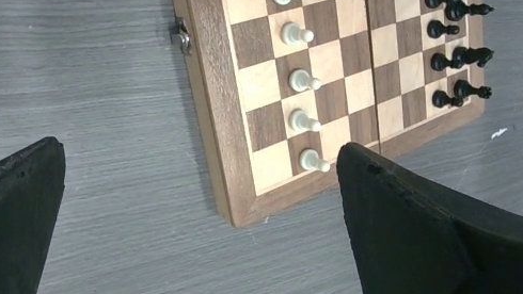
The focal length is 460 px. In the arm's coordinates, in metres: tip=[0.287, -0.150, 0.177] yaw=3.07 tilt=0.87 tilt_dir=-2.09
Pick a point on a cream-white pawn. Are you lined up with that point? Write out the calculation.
Cream-white pawn: at (312, 162)
Going straight down, the gripper lands at: (83, 96)
Offset right in the picture ~ 0.160 m
Offset up in the picture ~ -0.056 m
Picture right, in the arm's axes = (cos(yaw), sin(yaw)) = (cos(3.07), sin(3.07)) = (-0.997, 0.072)
Picture up, in the arm's axes = (-sin(yaw), cos(yaw)) = (-0.072, -0.997)
Move = offset right * picture right + offset up * picture up = 0.160 * (-0.997, 0.072) + (-0.056) * (-0.072, -0.997) = (-0.155, 0.067) m
New position = tip + move = (0.287, -0.150) + (-0.155, 0.067) = (0.132, -0.083) m
Length of the move = sqrt((-0.155)**2 + 0.067**2) = 0.169 m
Lined up (within 0.02 m)? 0.169 >= 0.02, so no
